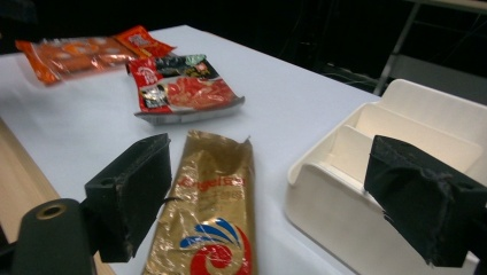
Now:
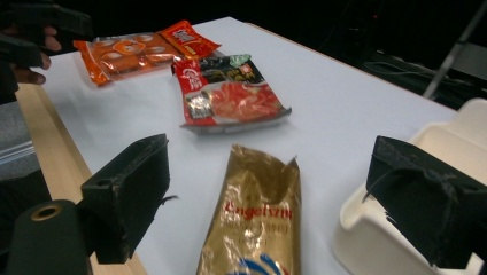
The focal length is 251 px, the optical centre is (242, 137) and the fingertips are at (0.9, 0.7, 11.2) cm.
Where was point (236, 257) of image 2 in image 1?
[192, 224]
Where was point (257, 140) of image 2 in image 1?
[213, 126]
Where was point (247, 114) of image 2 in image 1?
[202, 102]
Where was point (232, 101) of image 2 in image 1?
[188, 92]
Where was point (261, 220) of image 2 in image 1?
[216, 190]
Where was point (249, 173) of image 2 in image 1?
[205, 152]
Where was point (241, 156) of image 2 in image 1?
[197, 139]
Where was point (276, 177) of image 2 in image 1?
[231, 154]
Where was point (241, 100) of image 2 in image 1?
[197, 91]
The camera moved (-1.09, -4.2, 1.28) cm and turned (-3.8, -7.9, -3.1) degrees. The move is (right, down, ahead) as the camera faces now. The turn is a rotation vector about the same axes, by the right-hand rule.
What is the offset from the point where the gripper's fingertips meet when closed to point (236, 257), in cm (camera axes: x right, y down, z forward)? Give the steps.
In image 1: (192, 224)
Lens distortion: small
Corrected for the turn = (192, 224) rotated by (3.8, 7.9, 3.1) degrees = (224, 203)
Disparity in y = 203 - 257 = -54 px
Pixels from centre = 203 - 137 = 66 px
Depth = (focal length * move down - pixels from centre * move ahead) / disparity = (251 * (-4.2) - 66 * 1.28) / (-54) = (-1054.2 - 84.48) / (-54) = -1138.68 / (-54) = 21.1 cm
Right of the camera = (x - centre x) * depth / focal length = (236 - 242) * 21.1 / 251 = -0.5 cm
Down from the camera = (y - centre y) * depth / focal length = (257 - 137) * 21.1 / 251 = 10.1 cm
Offset = (right, down, depth) - fingertips = (-0.5, 10.1, 21.1) - (0.9, 0.7, 11.2) = (-1.4, 9.4, 9.9) cm
Between the fingers? no
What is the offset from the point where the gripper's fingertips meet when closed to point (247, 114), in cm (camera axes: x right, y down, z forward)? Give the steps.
In image 1: (202, 102)
Lens distortion: small
Corrected for the turn = (202, 102) rotated by (3.8, 7.9, 3.1) degrees = (239, 84)
Disparity in y = 84 - 114 = -30 px
Pixels from centre = 84 - 137 = -53 px
Depth = (focal length * move down - pixels from centre * move ahead) / disparity = (251 * (-4.2) - (-53) * 1.28) / (-30) = (-1054.2 - (-67.84)) / (-30) = -986.36 / (-30) = 32.9 cm
Right of the camera = (x - centre x) * depth / focal length = (247 - 242) * 32.9 / 251 = 0.7 cm
Down from the camera = (y - centre y) * depth / focal length = (114 - 137) * 32.9 / 251 = -3.0 cm
Offset = (right, down, depth) - fingertips = (0.7, -3.0, 32.9) - (0.9, 0.7, 11.2) = (-0.2, -3.7, 21.7) cm
Between the fingers? no
